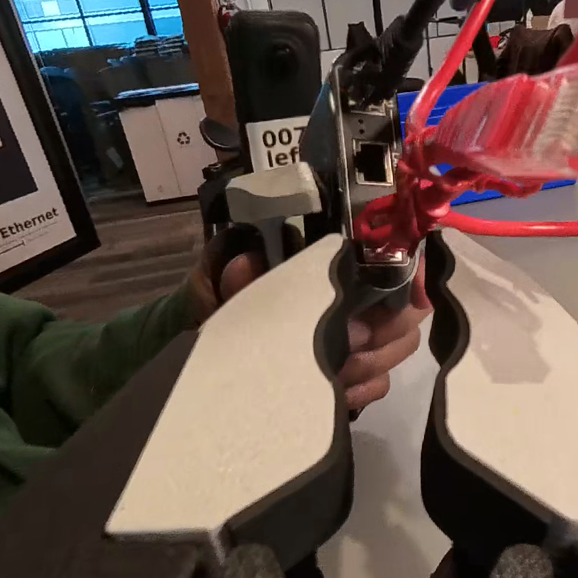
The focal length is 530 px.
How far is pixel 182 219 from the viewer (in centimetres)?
370.8

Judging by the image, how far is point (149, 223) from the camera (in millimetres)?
3743

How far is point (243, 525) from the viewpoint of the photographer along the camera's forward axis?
6.8 centimetres

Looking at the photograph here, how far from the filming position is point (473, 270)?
10.5cm

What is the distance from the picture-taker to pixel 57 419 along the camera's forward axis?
1.139ft

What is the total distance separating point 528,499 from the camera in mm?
62

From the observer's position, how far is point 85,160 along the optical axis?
485.1 centimetres

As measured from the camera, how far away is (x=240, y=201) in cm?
18.3

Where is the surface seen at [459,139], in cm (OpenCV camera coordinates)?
(2.9, -2.6, 8.5)

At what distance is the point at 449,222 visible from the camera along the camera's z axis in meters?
0.202
